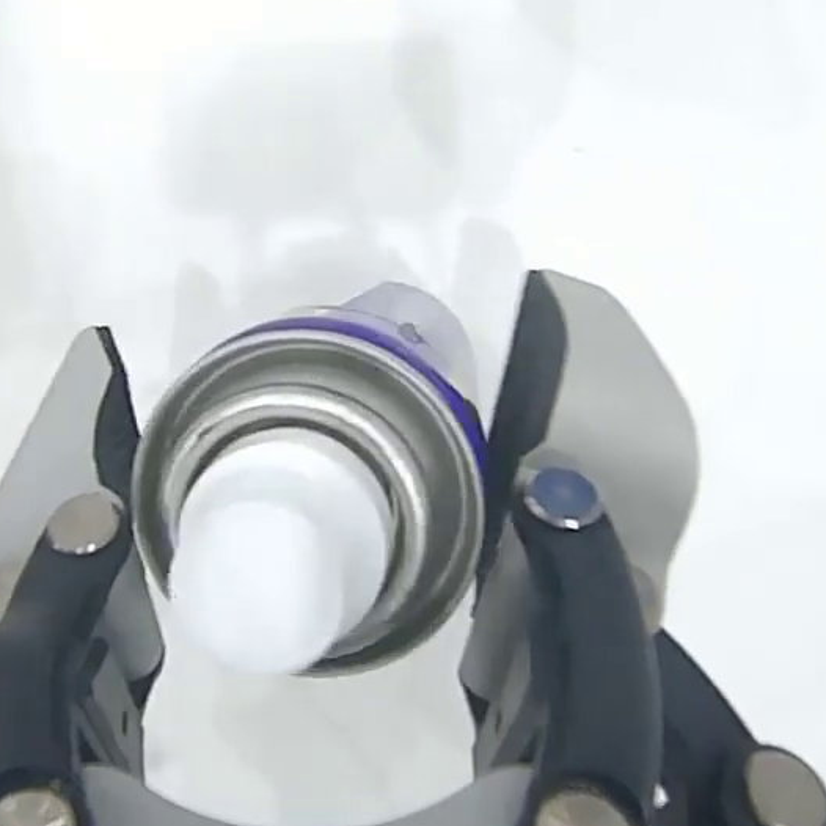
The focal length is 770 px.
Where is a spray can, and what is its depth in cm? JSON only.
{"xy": [310, 467], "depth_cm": 8.2}
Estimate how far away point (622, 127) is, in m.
0.168
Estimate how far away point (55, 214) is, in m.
0.193
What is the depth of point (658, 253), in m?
0.170
